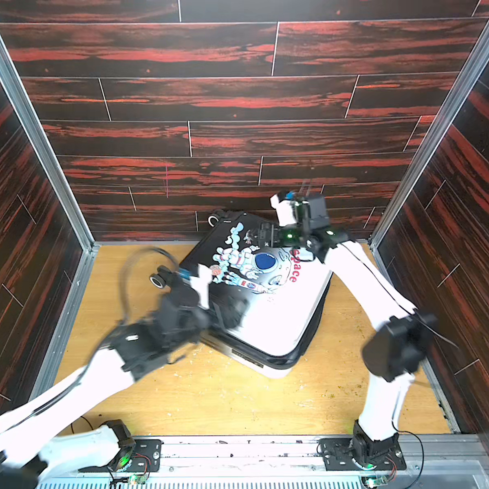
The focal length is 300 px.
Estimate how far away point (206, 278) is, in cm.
62.8
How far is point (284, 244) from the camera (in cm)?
77.8
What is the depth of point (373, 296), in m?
0.534
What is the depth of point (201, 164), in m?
0.967
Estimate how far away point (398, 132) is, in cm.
90.9
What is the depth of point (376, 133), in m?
0.909
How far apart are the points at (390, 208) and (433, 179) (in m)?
0.185
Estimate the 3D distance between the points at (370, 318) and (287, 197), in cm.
36.2
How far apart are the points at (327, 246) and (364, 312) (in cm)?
14.5
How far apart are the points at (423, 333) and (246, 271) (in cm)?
44.3
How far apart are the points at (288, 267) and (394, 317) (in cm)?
37.6
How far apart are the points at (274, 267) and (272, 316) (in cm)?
15.1
